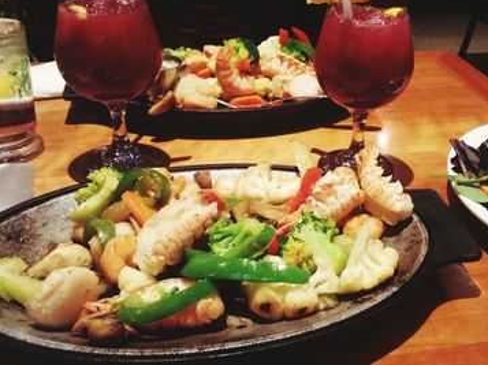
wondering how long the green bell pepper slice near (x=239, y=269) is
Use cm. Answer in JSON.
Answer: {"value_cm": 7.5}
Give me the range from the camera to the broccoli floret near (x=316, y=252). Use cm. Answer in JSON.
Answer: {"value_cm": 58.2}
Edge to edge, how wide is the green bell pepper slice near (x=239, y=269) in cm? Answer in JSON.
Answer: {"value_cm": 1.3}
